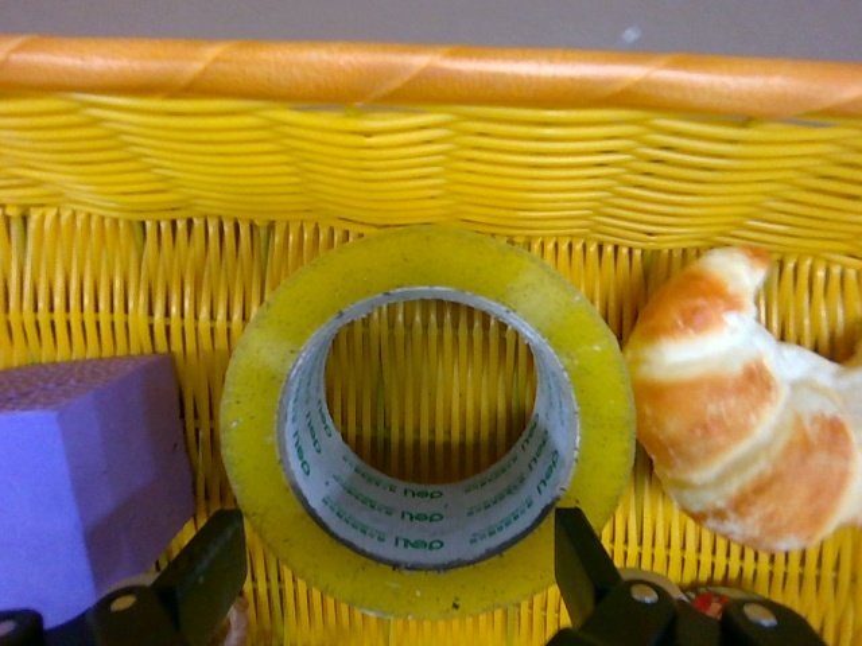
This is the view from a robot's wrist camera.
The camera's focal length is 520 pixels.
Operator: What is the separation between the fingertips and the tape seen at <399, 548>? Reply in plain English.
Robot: From the end effector fingertips to the tape seen at <399, 548> it is 11 millimetres.
